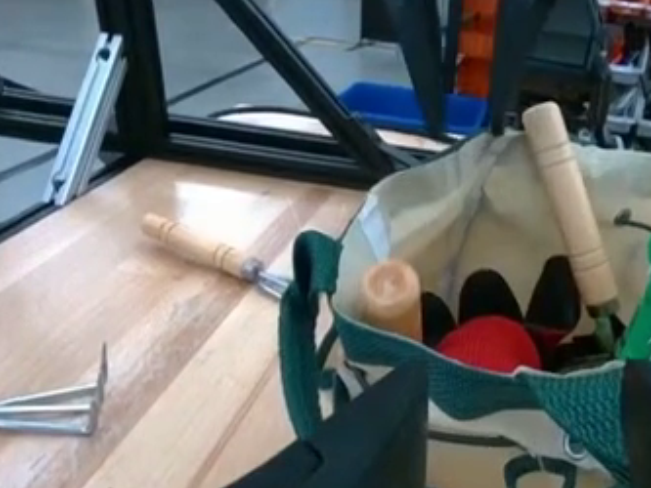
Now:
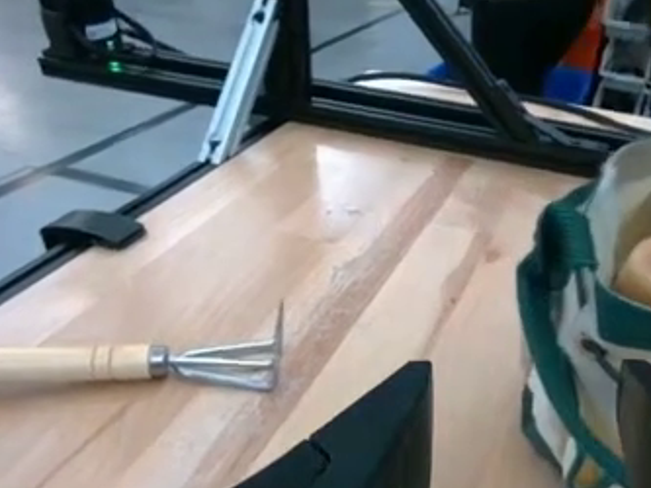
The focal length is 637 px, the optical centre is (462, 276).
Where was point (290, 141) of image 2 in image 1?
[144, 178]
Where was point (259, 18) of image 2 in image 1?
[103, 55]
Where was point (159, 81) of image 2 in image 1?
[7, 120]
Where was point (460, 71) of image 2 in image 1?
[311, 102]
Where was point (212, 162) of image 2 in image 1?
[55, 203]
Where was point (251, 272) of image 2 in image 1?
[84, 314]
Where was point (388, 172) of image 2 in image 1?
[244, 206]
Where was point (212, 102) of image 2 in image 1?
[58, 141]
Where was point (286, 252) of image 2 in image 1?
[125, 292]
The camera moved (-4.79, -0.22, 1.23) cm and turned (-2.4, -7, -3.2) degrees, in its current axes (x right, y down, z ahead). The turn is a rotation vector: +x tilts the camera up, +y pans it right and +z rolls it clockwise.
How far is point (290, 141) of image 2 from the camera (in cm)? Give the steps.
In image 1: (144, 178)
Lens distortion: small
With the camera's turn undone = (144, 178) rotated by (2.4, 7, 3.2) degrees = (240, 141)
Disparity in x = 240 - 290 = -50 px
Pixels from centre = 240 - 462 = -222 px
Depth = (focal length · move right - pixels from centre · move ahead) / disparity = (637 · (-4.79) - (-222) · 1.23) / (-50) = (-3051.23 - (-273.06)) / (-50) = -2778.17 / (-50) = 55.6 cm
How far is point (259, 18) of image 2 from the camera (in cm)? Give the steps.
In image 1: (103, 55)
Lens distortion: small
With the camera's turn undone = (103, 55) rotated by (2.4, 7, 3.2) degrees = (207, 21)
Disparity in x = 207 - 259 = -52 px
Pixels from centre = 207 - 462 = -255 px
Depth = (focal length · move right - pixels from centre · move ahead) / disparity = (637 · (-4.79) - (-255) · 1.23) / (-52) = (-3051.23 - (-313.65)) / (-52) = -2737.58 / (-52) = 52.6 cm
